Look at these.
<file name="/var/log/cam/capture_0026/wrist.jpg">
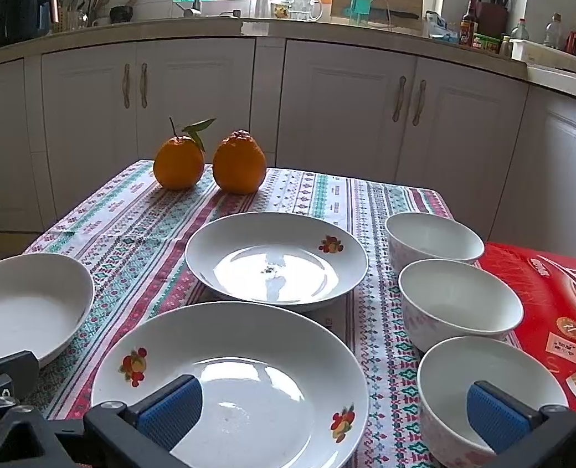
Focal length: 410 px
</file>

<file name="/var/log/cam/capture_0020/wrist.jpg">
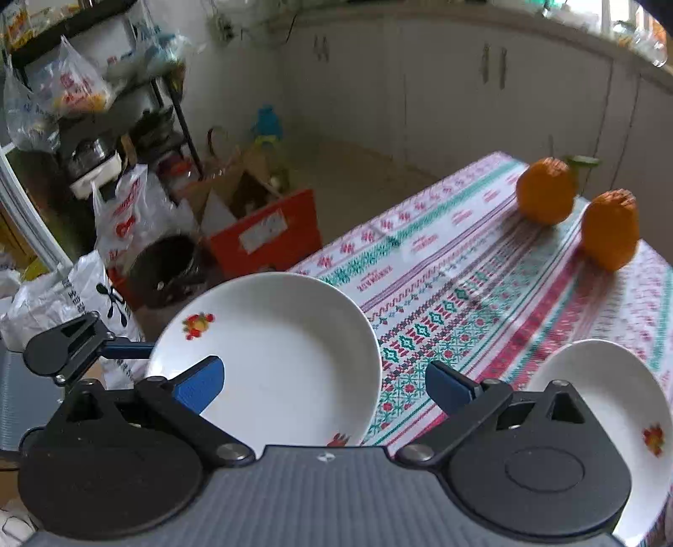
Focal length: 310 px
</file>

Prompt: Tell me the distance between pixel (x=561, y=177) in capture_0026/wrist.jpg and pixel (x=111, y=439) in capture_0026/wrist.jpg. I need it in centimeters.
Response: 113.2 cm

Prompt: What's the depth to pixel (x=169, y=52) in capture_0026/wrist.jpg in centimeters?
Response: 113.6 cm

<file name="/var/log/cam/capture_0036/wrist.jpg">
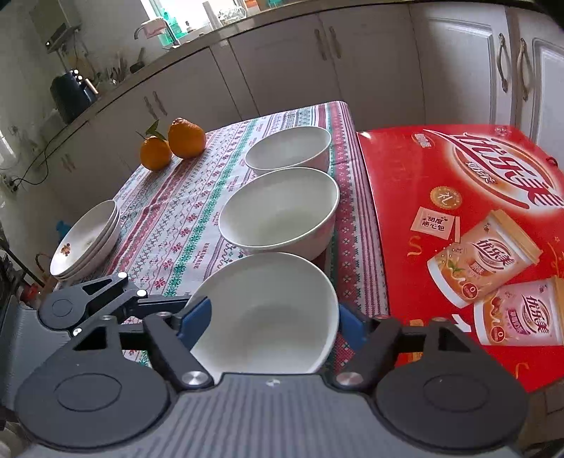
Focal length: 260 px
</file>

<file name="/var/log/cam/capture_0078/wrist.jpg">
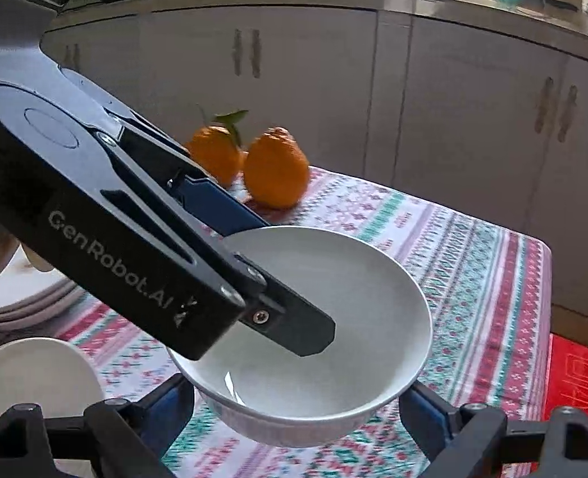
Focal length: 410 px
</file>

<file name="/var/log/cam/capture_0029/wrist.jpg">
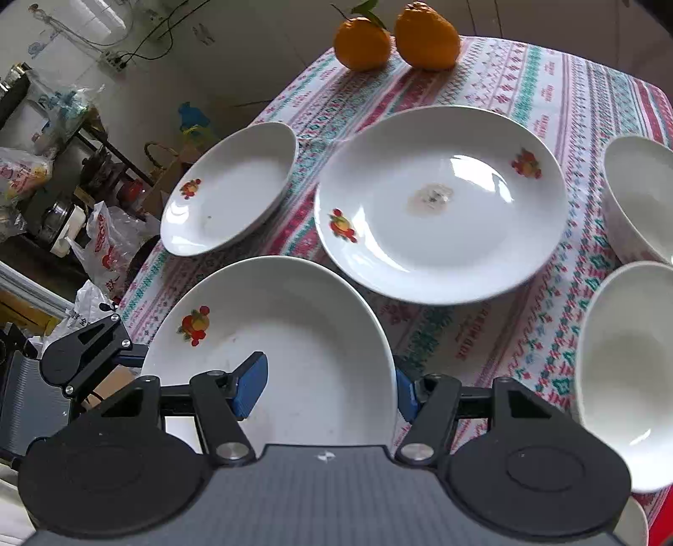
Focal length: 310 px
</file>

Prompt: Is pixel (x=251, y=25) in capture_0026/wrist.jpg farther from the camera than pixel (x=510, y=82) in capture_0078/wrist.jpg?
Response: yes

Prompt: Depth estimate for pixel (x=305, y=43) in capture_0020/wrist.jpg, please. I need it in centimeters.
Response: 119.0 cm

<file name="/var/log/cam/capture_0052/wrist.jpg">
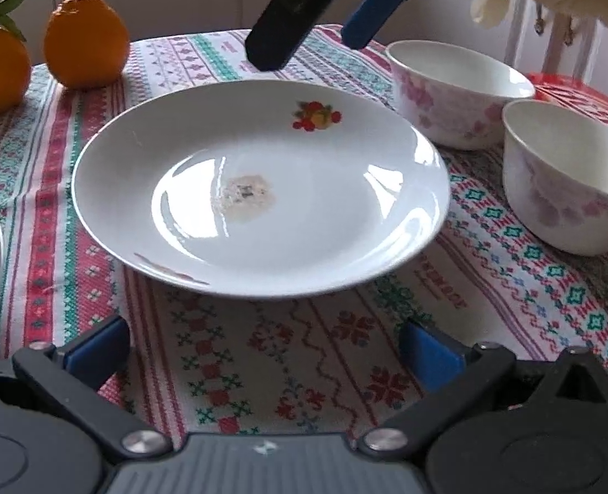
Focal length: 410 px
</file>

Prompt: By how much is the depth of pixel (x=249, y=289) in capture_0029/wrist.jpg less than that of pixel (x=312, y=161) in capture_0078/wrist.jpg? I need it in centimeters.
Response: 103.0 cm

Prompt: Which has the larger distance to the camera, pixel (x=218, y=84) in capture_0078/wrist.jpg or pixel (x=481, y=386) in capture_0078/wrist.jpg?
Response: pixel (x=218, y=84) in capture_0078/wrist.jpg

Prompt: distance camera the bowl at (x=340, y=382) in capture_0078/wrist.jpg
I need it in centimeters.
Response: 16.3 cm

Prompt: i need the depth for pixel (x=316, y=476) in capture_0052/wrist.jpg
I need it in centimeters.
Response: 5.5 cm

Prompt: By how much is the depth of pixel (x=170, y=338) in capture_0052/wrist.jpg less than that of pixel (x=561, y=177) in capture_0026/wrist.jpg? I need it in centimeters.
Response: 75.0 cm

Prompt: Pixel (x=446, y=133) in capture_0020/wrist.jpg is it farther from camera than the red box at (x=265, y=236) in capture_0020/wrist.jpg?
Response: yes

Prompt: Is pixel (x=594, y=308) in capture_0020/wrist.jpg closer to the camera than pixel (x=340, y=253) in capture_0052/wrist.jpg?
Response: no

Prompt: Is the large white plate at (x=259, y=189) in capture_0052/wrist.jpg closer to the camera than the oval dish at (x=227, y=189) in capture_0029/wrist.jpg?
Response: yes

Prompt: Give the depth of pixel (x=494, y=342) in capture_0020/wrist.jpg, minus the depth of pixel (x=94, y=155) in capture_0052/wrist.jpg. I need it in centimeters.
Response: 4.8 cm

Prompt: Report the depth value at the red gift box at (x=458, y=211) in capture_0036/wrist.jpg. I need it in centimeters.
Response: 23.5 cm

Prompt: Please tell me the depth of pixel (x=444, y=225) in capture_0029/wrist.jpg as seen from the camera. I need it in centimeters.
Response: 21.4 cm

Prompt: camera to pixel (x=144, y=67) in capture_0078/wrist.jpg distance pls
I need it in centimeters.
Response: 130.5 cm

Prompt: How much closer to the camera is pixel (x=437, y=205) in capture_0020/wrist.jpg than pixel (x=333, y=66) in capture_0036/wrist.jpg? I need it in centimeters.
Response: 53.2 cm

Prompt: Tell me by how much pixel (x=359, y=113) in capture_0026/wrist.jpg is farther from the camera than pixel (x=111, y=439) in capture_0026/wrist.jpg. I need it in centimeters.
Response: 112.6 cm

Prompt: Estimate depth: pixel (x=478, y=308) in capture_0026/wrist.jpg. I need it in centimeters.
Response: 35.3 cm

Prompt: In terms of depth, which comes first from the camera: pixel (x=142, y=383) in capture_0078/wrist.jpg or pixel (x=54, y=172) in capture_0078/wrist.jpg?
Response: pixel (x=54, y=172) in capture_0078/wrist.jpg

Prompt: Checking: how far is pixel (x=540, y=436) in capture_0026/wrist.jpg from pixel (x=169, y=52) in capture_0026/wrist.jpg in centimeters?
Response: 129.4 cm

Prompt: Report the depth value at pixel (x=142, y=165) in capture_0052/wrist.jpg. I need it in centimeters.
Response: 21.3 cm

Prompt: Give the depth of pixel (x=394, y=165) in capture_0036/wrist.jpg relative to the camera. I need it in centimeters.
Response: 31.7 cm

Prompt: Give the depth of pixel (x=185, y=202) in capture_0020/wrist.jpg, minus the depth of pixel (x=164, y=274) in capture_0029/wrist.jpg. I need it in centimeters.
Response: 61.5 cm

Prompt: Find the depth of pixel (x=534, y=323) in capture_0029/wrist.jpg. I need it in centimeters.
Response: 16.0 cm

